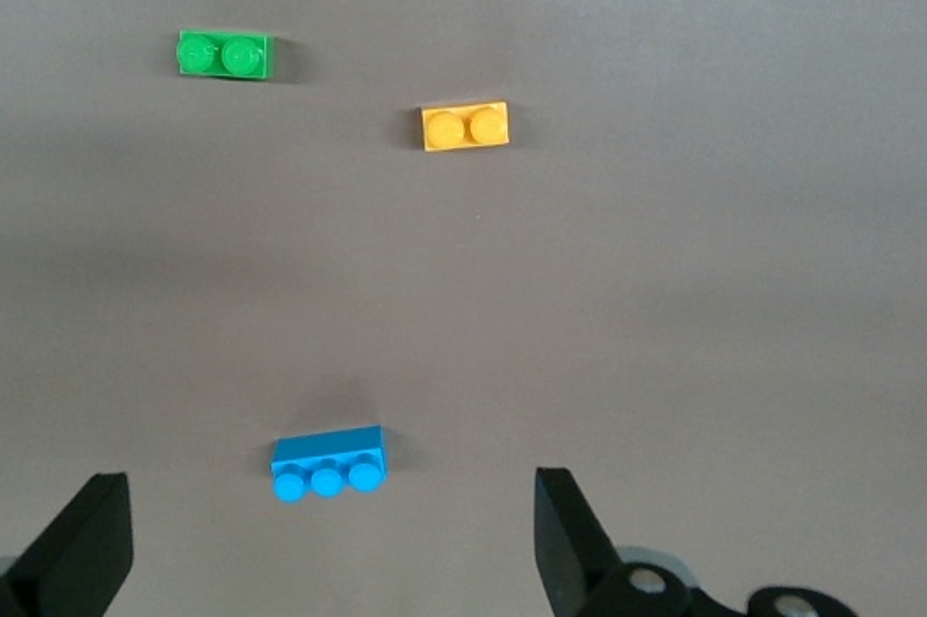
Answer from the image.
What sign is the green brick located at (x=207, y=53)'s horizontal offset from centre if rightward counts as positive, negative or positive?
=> negative
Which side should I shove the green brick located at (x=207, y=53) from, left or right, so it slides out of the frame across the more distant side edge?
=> left
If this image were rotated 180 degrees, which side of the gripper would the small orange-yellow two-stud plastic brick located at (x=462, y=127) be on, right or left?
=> left
